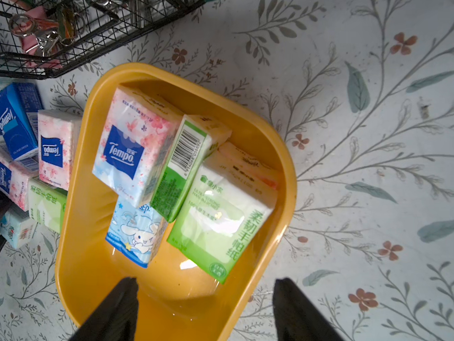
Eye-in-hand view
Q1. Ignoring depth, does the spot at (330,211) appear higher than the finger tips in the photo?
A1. yes

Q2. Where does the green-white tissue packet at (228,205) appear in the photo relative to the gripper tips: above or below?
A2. above

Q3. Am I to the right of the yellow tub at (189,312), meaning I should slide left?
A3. yes

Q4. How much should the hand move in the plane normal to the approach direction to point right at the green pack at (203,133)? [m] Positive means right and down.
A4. -0.005, -0.030

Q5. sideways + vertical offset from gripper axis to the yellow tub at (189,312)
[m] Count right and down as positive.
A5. -0.022, 0.171

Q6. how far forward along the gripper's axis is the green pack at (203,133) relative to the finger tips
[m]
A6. 0.088

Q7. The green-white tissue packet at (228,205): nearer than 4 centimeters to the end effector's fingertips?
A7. no

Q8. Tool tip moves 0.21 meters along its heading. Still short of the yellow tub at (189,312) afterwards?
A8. no

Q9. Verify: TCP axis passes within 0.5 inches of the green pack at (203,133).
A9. no

